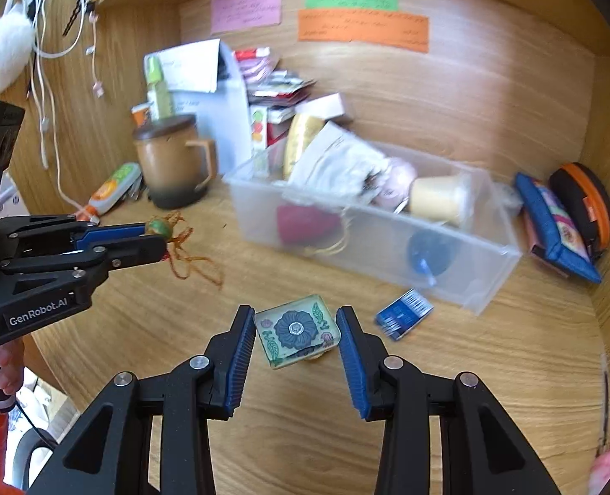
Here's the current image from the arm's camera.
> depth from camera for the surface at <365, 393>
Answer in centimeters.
6.8
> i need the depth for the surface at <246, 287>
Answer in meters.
0.222
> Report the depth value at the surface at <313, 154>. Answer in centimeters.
27.4
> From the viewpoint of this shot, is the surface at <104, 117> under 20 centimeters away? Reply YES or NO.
NO
